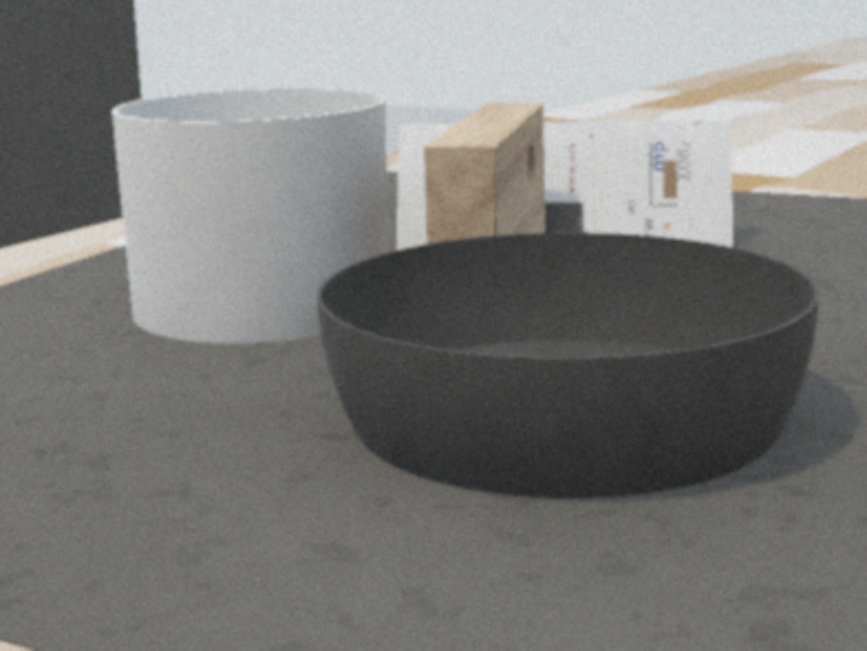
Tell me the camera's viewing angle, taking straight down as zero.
Approximately 74°
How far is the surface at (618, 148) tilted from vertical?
Approximately 24°
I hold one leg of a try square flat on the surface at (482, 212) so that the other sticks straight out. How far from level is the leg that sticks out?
Approximately 0°
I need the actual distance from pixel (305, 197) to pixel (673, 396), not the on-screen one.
Approximately 7.3 inches
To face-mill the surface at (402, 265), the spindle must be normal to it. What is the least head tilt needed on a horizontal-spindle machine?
Approximately 3°
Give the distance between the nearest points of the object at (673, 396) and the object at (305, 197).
Approximately 1.9 inches
